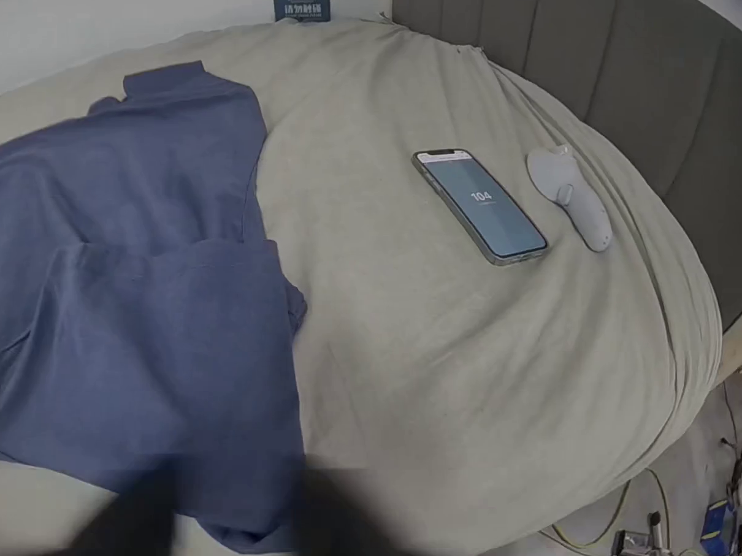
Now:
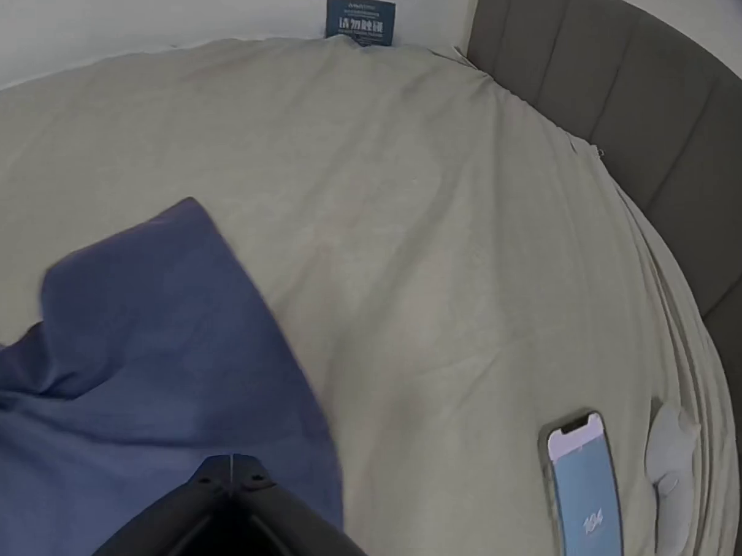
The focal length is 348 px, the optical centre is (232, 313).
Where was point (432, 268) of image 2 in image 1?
[322, 101]
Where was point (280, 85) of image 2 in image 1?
[234, 49]
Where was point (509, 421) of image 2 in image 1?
[381, 149]
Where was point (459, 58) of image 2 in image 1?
[383, 20]
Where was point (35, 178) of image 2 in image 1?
[71, 113]
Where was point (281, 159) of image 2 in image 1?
[232, 77]
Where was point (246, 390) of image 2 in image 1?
[212, 147]
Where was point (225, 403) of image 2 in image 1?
[201, 152]
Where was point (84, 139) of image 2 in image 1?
[101, 92]
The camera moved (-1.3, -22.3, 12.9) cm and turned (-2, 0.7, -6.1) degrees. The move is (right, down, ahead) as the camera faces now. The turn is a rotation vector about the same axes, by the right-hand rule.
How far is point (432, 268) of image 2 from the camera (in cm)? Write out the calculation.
Match in image 1: (322, 101)
Lens distortion: too large to triangulate
Depth ≈ 22.5 cm
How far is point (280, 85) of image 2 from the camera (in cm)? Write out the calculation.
Match in image 1: (234, 49)
Lens distortion: too large to triangulate
Depth ≈ 42.1 cm
